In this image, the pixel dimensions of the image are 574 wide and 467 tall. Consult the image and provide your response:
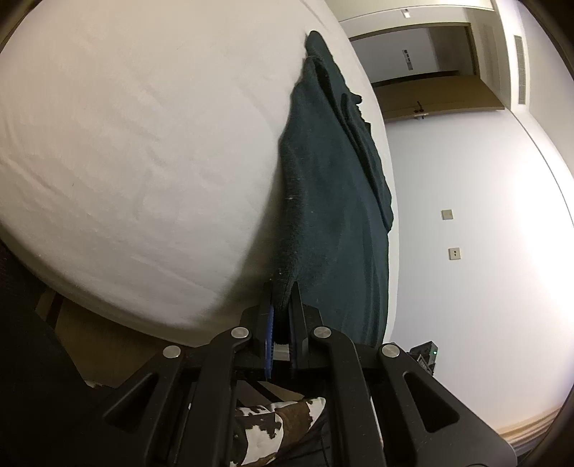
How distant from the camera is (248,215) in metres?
0.141

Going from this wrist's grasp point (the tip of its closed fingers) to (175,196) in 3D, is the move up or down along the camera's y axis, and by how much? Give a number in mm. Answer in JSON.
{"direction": "up", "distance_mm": 53}

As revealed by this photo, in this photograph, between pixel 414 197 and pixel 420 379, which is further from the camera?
pixel 414 197

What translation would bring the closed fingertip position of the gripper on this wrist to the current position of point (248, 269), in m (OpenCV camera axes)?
(-0.021, -0.012, 0.007)

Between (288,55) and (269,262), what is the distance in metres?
0.246

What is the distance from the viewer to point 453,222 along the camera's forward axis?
1.366 metres

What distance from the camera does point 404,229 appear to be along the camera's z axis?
1.620m

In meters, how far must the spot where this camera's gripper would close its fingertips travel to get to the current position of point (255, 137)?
0.110

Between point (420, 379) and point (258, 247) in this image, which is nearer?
point (420, 379)

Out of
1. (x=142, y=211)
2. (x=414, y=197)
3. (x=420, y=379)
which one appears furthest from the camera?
(x=414, y=197)

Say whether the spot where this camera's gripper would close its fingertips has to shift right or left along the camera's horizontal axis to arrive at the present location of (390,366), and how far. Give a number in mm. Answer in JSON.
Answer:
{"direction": "right", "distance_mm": 36}

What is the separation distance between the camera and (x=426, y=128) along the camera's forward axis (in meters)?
1.906

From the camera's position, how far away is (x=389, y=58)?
244.4 centimetres

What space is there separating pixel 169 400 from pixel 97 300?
58 millimetres

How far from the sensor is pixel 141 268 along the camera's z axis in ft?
0.283

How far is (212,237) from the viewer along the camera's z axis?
11.9 centimetres

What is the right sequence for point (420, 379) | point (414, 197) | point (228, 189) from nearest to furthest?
point (420, 379) < point (228, 189) < point (414, 197)

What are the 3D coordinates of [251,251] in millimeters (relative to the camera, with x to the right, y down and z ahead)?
(-19, 12, 140)

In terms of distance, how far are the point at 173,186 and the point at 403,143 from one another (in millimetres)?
2546

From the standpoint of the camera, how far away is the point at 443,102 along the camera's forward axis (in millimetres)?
1766

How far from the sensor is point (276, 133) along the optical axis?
0.575 feet

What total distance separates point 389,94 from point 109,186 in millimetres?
3354

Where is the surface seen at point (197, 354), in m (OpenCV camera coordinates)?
(-0.029, 0.043, 0.065)

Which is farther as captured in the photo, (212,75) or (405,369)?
(212,75)

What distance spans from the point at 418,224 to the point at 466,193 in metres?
0.559

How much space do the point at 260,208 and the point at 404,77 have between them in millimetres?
4404

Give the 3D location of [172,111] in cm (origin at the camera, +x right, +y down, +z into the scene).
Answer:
(-5.8, -6.4, 9.3)
